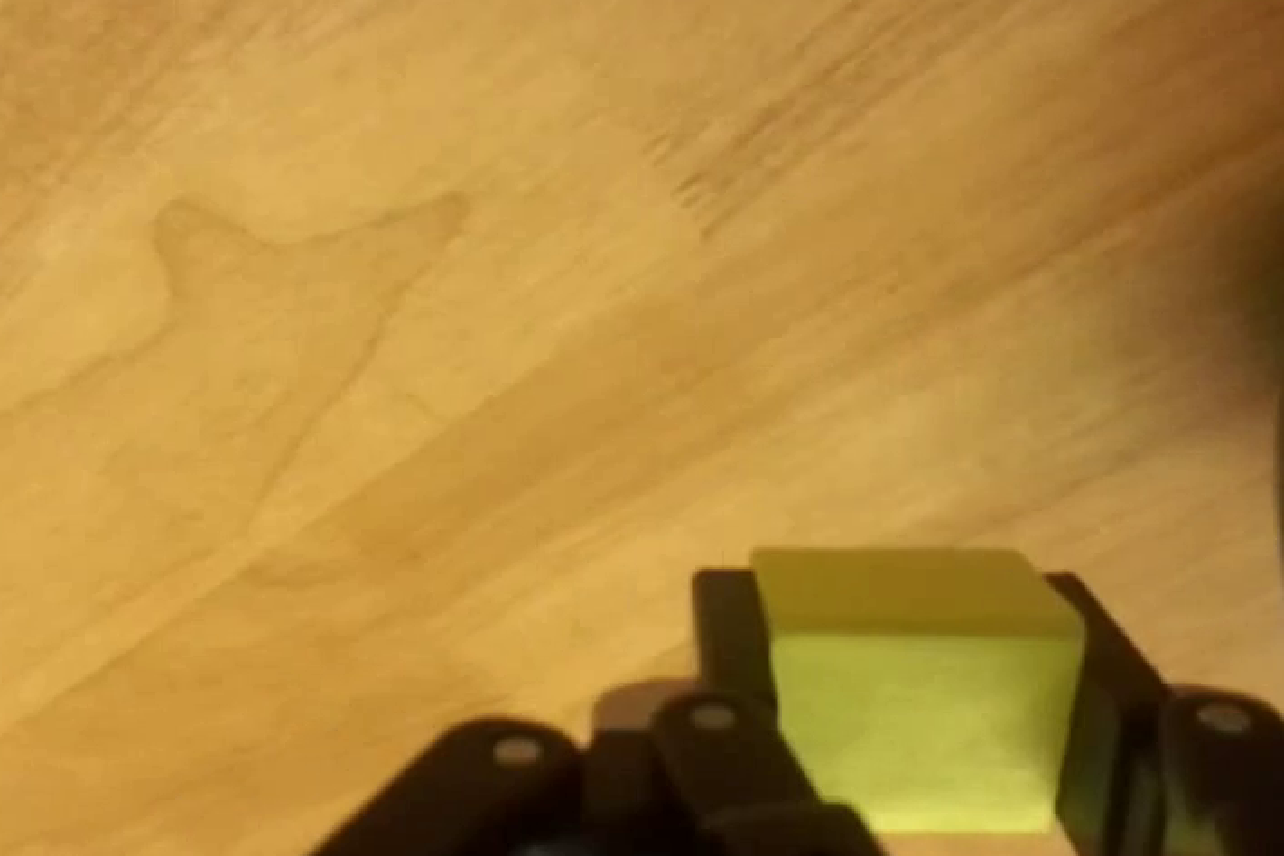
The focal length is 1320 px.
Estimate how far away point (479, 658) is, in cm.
32.3
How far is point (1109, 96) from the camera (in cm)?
23.5
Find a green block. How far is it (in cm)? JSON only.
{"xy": [921, 638], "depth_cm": 14.5}
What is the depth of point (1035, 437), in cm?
27.5
